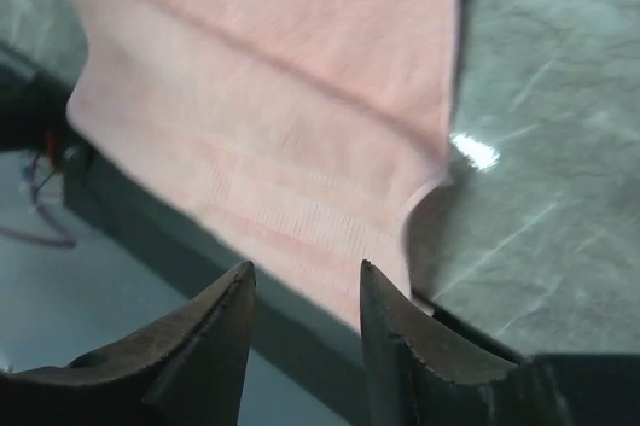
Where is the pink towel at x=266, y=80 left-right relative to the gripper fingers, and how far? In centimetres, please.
left by 3.4 centimetres
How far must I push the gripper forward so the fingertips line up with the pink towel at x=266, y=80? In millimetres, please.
approx. 192 millimetres
